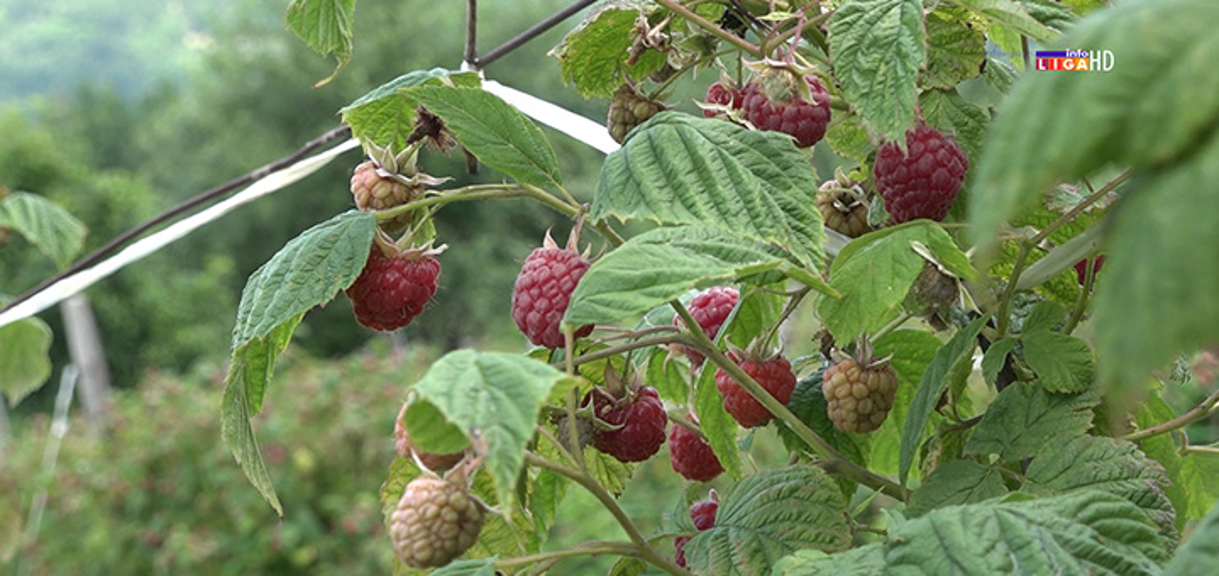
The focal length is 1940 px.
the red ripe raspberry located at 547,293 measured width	2.0 centimetres
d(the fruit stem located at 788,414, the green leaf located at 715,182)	6.9 centimetres
